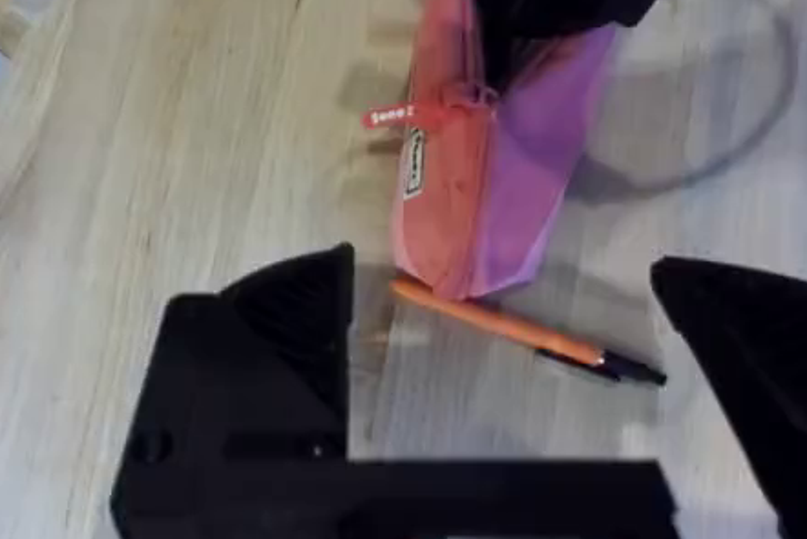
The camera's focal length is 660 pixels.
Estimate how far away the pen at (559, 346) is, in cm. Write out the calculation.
True size ~ 14.5 cm
Endpoints: (391, 288), (663, 383)
Size in pixels = sqrt((663 - 391)**2 + (383 - 288)**2) = 288 px
Distance from the camera = focal length * true size / size in pixels = 660 * 14.5 / 288 = 33.2 cm
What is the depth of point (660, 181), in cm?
35.7
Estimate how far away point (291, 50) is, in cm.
39.2
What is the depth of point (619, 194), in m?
0.358
